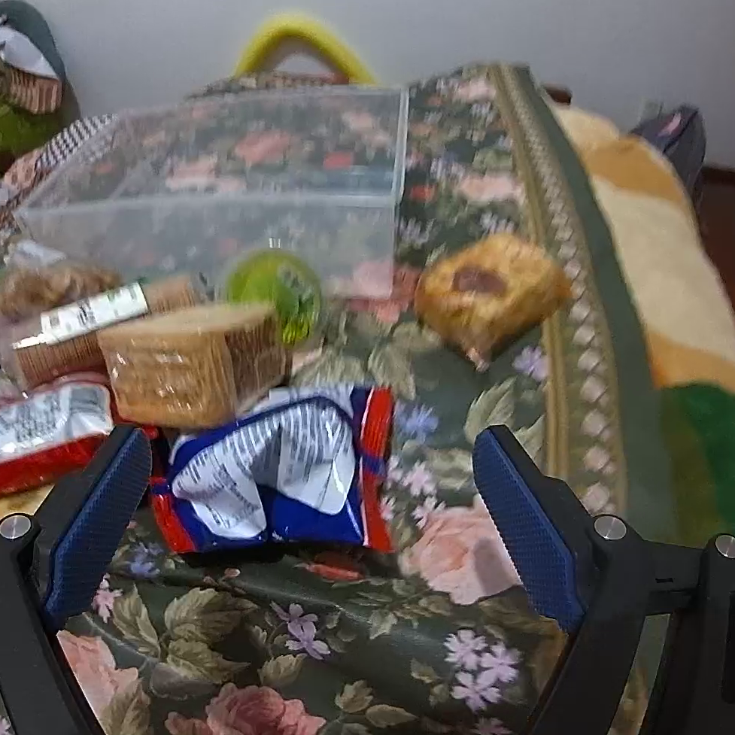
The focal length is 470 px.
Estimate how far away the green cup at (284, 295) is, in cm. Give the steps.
Physical size ≈ 5.0 cm
Endpoints: (239, 260), (318, 322)
Size in pixels = √((318 − 239)² + (322 − 260)²) = 100 px
Distance from the camera = focal length × physical size / size in pixels = 470 × 5.0 / 100 = 23.5 cm
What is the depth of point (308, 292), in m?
0.225
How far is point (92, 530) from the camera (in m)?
0.072
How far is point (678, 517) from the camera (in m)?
0.136
